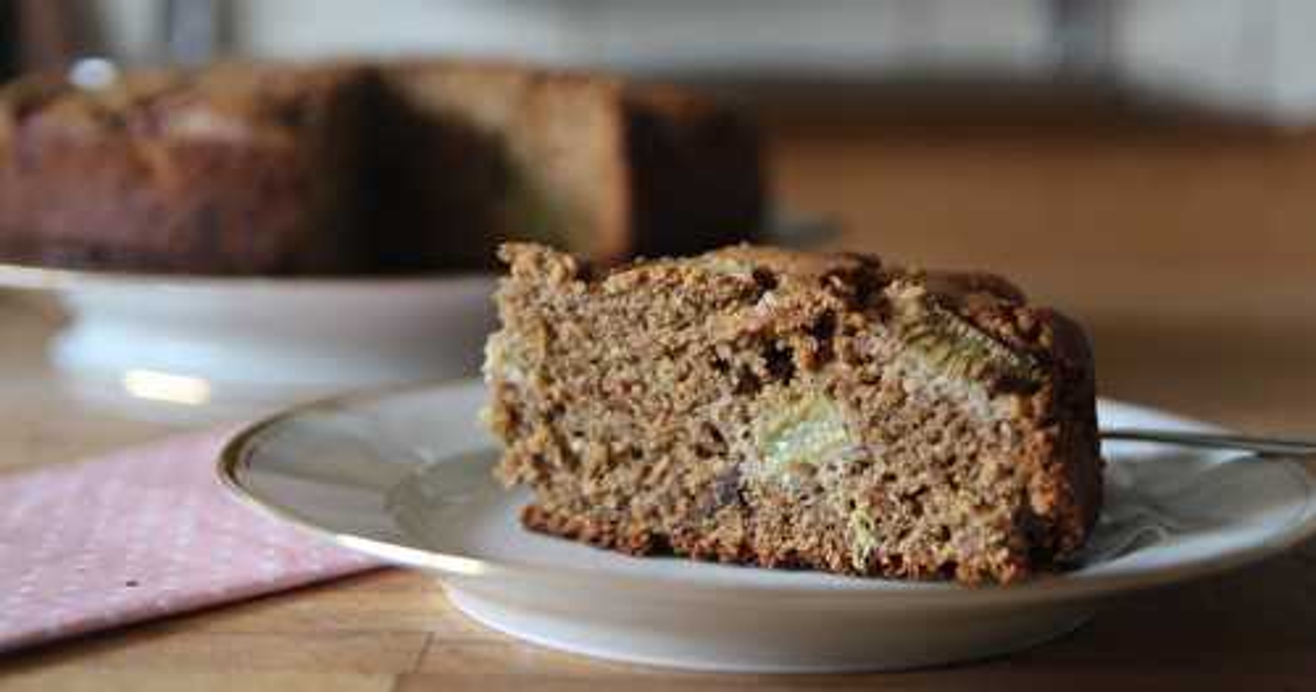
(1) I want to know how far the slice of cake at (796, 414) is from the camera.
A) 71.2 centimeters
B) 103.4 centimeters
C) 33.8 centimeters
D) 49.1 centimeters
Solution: D)
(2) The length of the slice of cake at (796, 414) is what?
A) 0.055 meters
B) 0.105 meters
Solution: B)
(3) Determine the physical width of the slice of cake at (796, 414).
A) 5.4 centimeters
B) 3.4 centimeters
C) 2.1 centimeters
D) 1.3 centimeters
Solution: A)
